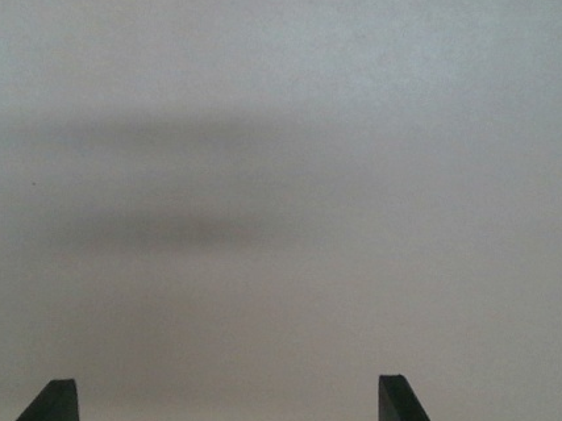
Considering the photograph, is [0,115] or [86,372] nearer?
[0,115]

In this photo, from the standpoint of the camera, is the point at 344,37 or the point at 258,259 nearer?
the point at 344,37

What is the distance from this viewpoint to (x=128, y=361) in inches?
22.01

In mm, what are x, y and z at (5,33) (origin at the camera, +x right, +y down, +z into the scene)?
(-267, -172, 479)

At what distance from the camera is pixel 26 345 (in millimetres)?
557

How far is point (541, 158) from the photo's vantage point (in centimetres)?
49.8

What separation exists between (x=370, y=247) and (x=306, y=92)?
169 millimetres

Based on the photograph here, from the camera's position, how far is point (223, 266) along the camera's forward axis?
1.741 feet

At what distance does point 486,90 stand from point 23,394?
59.1 centimetres

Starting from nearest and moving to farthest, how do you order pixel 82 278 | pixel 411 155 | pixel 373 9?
pixel 373 9 → pixel 411 155 → pixel 82 278

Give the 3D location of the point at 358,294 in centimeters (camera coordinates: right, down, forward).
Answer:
(8.1, 8.7, 53.5)

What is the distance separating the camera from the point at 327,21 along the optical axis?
1.548ft

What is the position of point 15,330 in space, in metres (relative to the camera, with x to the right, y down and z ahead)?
(-0.293, 0.133, 0.553)

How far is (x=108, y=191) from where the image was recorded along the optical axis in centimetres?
51.4

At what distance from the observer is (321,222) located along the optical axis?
20.39 inches

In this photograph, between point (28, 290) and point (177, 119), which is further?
point (28, 290)

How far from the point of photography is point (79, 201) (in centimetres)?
51.8

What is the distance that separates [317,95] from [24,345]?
418mm

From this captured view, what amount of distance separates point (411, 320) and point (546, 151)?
0.21m

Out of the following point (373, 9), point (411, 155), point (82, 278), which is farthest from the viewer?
point (82, 278)

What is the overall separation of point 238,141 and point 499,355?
35.5 cm

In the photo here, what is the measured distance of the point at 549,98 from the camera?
0.48 m

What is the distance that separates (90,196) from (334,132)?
257mm
